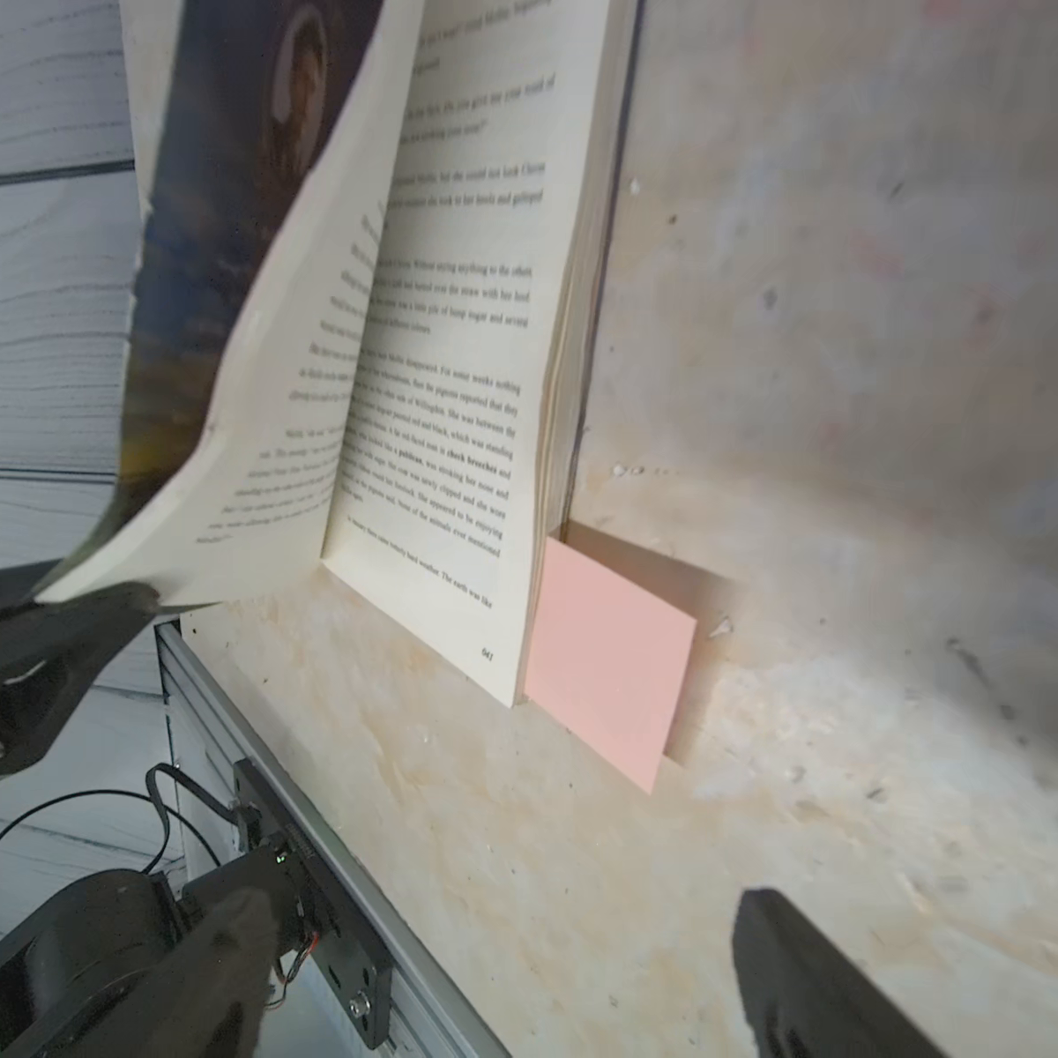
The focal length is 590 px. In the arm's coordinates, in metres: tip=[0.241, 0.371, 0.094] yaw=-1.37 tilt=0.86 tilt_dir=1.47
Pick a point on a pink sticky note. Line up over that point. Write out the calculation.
Pink sticky note: at (612, 641)
Going straight down, the gripper lands at: (761, 728)
Offset right in the picture ~ -0.044 m
Offset up in the picture ~ 0.009 m
Picture right, in the arm's axes = (cos(yaw), sin(yaw)) = (cos(-1.37), sin(-1.37)) = (0.199, -0.980)
Picture up, in the arm's axes = (-sin(yaw), cos(yaw)) = (0.980, 0.199)
Move = offset right * picture right + offset up * picture up = -0.044 * (0.199, -0.980) + 0.009 * (0.980, 0.199) = (0.000, 0.045) m
Goal = tip + move = (0.241, 0.371) + (0.000, 0.045) = (0.241, 0.416) m
Distance to move = sqrt(0.000**2 + 0.045**2) = 0.045 m
Lined up already (within 0.02 m)? 0.045 >= 0.02, so no
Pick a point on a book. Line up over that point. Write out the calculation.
Book: at (413, 450)
Going straight down, the gripper lands at: (761, 728)
Offset right in the picture ~ -0.141 m
Offset up in the picture ~ 0.055 m
Picture right, in the arm's axes = (cos(yaw), sin(yaw)) = (cos(-1.37), sin(-1.37)) = (0.199, -0.980)
Picture up, in the arm's axes = (-sin(yaw), cos(yaw)) = (0.980, 0.199)
Move = offset right * picture right + offset up * picture up = -0.141 * (0.199, -0.980) + 0.055 * (0.980, 0.199) = (0.026, 0.149) m
Goal = tip + move = (0.241, 0.371) + (0.026, 0.149) = (0.267, 0.520) m
Distance to move = sqrt(0.026**2 + 0.149**2) = 0.151 m
Lined up already (within 0.02 m)? 0.151 >= 0.02, so no
